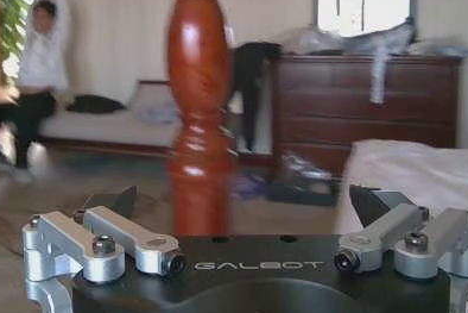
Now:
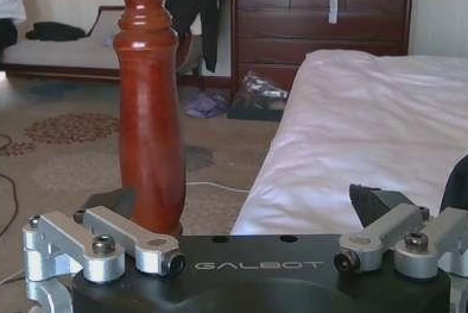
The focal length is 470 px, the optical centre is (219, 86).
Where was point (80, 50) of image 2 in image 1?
[117, 124]
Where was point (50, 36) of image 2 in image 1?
[89, 109]
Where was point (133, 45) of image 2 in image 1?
[188, 171]
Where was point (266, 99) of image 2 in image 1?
[308, 181]
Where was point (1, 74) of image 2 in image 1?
[40, 146]
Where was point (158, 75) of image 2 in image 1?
[214, 204]
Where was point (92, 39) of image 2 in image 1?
[129, 114]
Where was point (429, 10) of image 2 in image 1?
out of view
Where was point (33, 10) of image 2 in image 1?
[74, 82]
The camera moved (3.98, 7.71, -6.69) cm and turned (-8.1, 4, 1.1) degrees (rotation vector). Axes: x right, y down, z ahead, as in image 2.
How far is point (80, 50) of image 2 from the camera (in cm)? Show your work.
Same point in image 1: (117, 124)
Lens distortion: small
Without the rotation = (117, 124) rotated by (8.1, -4, -1.1) degrees = (82, 60)
Disparity in y = 60 − 50 = 10 px
Pixels from centre = 60 − 86 = -26 px
Depth = (focal length × move down − pixels from centre × move ahead) ÷ disparity = (470 × 7.71 − (-26) × (-6.69)) ÷ 10 = (3623.7 − 173.94) ÷ 10 = 3449.76 ÷ 10 = 345.0 cm
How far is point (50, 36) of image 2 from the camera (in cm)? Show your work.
Same point in image 1: (89, 109)
Lens distortion: small
Without the rotation = (89, 109) rotated by (8.1, -4, -1.1) degrees = (52, 45)
Disparity in y = 45 − 36 = 9 px, too small to triangulate
Depth ≈ 376.0 cm
